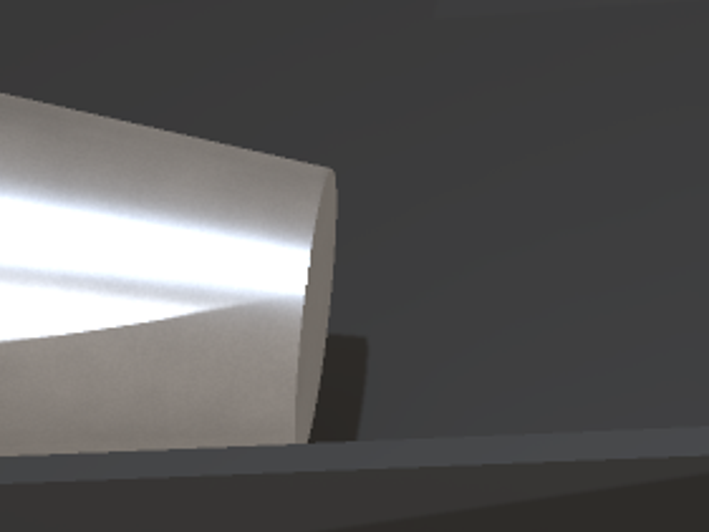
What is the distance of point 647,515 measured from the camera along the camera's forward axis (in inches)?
22.76

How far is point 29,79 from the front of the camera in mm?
842

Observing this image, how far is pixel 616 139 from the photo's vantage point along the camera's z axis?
78.0 centimetres

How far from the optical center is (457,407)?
2.417 feet

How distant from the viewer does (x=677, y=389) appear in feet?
2.379

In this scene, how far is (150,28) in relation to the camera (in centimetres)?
84.4

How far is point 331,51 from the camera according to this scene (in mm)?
823
